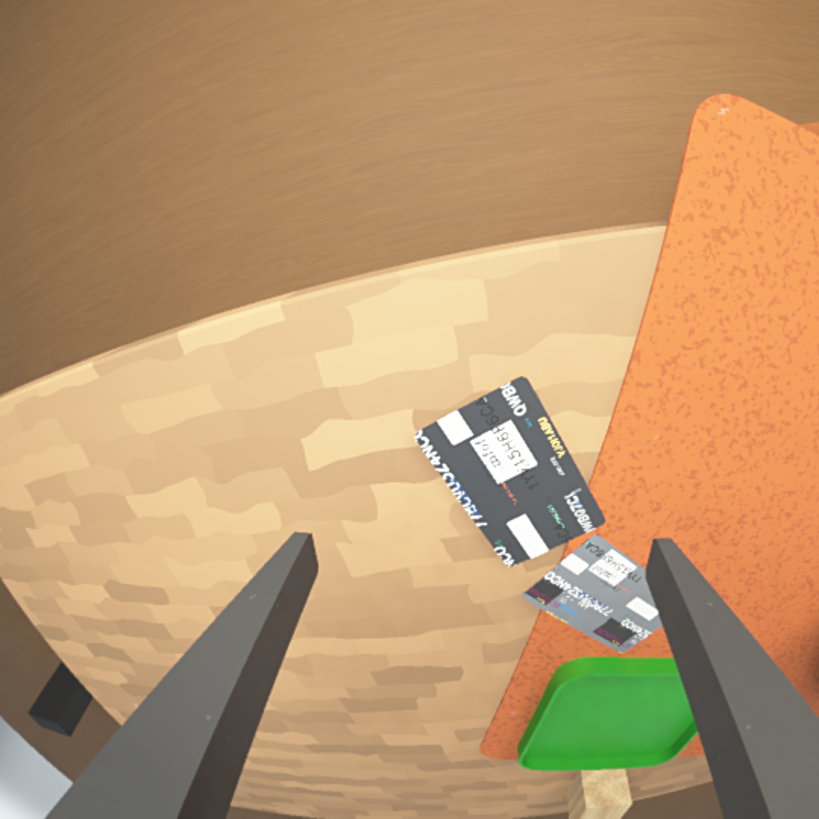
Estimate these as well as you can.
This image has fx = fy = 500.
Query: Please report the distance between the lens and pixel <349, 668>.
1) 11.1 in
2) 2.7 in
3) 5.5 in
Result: 1
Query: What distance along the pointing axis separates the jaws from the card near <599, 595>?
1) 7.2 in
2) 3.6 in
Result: 2
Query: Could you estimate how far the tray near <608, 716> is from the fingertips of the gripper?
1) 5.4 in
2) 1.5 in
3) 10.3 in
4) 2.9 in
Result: 3
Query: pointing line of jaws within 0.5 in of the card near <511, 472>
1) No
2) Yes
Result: 1
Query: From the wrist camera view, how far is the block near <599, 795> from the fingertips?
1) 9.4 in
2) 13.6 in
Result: 2
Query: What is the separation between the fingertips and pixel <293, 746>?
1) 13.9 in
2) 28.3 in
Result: 1
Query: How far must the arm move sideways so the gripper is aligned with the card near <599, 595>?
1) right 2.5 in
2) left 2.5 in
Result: 1
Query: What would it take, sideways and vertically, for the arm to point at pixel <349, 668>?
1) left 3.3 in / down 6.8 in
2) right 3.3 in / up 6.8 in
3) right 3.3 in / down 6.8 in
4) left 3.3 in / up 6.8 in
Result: 1
